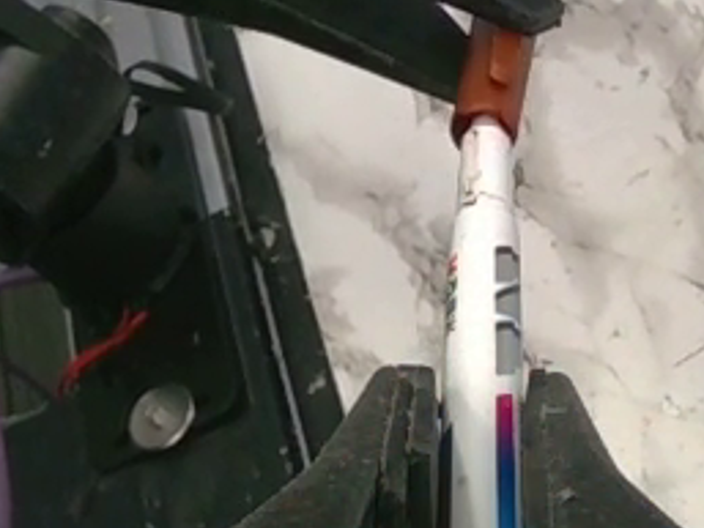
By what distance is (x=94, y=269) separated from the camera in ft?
1.683

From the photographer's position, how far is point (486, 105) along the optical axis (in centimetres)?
19.1

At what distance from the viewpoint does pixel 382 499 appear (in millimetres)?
101

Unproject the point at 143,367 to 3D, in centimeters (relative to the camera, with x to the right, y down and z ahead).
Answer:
(-8.4, 4.3, 51.5)

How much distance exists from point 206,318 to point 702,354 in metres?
0.210

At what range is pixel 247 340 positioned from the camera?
505 mm

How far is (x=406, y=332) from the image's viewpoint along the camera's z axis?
47.4 cm

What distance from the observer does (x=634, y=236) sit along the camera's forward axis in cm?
44.9

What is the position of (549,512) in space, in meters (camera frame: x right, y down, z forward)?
(0.016, 0.020, 0.097)

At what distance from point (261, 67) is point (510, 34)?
410 millimetres

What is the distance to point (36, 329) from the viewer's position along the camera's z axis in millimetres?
565

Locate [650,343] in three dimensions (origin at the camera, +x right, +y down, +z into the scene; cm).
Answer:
(10.8, 2.9, 42.1)

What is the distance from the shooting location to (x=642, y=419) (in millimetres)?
407

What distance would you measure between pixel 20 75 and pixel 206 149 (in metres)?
0.148

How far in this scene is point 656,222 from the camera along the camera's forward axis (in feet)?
1.468
